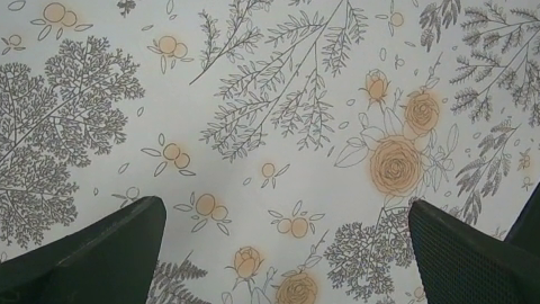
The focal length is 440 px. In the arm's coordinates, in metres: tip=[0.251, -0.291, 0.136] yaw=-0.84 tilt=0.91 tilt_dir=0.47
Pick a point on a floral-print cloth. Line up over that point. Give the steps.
Floral-print cloth: at (289, 60)
Going straight down, the gripper lands at: (221, 183)
Offset right in the image ≈ 0.041 m
Offset up in the image ≈ 0.074 m
Image right, in the arm's axes = (cos(yaw), sin(yaw)) = (cos(-0.84), sin(-0.84)) = (0.667, -0.745)
Image up, in the arm's axes = (-sin(yaw), cos(yaw)) = (0.745, 0.667)
Move = offset right * image right + offset up * image up = 0.041 * (0.667, -0.745) + 0.074 * (0.745, 0.667) = (0.082, 0.019) m
Target = tip + move = (0.251, -0.291) + (0.082, 0.019) = (0.333, -0.272) m
Distance to move = sqrt(0.082^2 + 0.019^2) = 0.084 m
Already lined up (within 0.02 m)? 0.084 >= 0.02, so no
